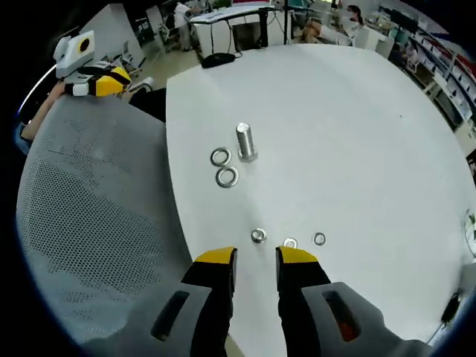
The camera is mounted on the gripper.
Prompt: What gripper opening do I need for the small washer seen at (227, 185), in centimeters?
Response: 3.6 cm

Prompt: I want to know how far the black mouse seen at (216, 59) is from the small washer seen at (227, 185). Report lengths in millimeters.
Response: 432 mm

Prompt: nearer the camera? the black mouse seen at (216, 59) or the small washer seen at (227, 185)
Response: the small washer

